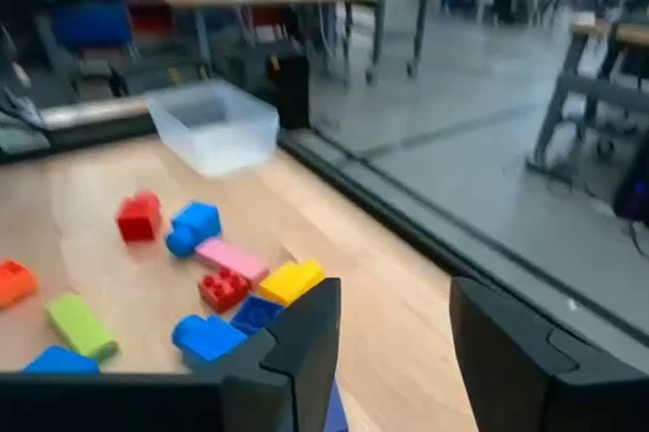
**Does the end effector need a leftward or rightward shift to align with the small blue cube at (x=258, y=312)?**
left

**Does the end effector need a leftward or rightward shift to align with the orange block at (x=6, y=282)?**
left

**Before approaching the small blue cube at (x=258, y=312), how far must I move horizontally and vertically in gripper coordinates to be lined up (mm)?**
left 91, down 126

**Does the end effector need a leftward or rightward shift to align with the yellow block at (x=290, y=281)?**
left

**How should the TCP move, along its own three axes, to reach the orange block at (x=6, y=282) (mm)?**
left 308, down 109, forward 198

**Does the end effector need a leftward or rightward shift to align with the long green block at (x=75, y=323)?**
left

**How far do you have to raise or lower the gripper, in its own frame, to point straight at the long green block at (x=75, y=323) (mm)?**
down 128

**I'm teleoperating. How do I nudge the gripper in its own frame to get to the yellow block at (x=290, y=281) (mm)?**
left 68, down 110, forward 204

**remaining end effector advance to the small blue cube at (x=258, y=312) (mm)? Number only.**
181

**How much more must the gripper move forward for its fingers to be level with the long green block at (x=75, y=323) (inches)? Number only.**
6.6

